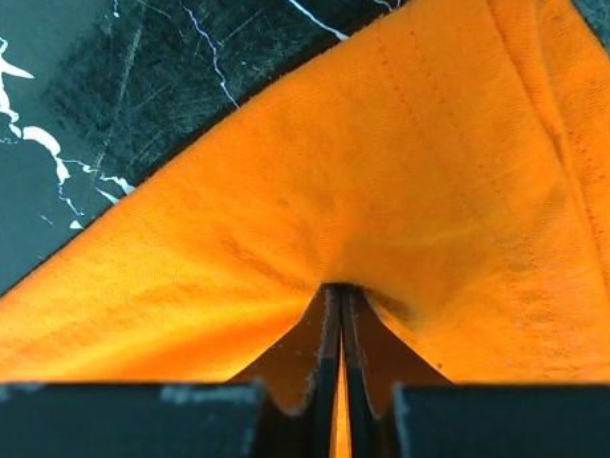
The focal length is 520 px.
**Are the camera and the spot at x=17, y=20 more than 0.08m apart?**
yes

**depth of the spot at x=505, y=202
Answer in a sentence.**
The camera is 0.112m from the spot at x=505, y=202.

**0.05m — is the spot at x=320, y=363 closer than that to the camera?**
no

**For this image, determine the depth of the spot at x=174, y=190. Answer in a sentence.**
It's roughly 0.135m from the lens.

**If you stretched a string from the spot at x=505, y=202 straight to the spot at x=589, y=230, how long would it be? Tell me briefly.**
Roughly 0.020m.

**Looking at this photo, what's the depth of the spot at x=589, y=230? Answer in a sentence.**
I'd say 0.112m.

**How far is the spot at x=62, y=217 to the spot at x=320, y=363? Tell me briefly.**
Somewhere around 0.105m.

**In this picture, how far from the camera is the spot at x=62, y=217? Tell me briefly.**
0.158m, roughly.

